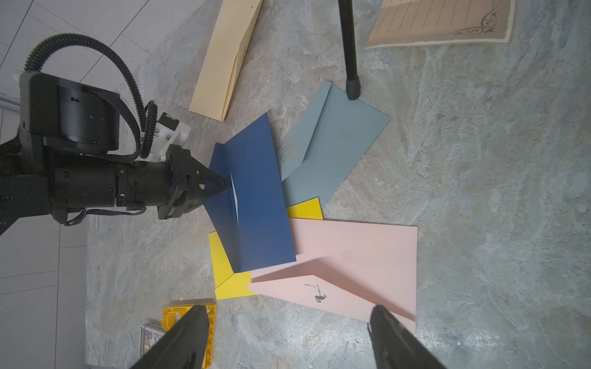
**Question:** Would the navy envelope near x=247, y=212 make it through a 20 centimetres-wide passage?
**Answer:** yep

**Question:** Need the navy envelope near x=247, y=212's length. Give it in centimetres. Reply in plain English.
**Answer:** It's about 22.1 centimetres long.

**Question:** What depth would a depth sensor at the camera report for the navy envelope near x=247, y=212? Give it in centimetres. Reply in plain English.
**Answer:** Somewhere near 34.7 centimetres.

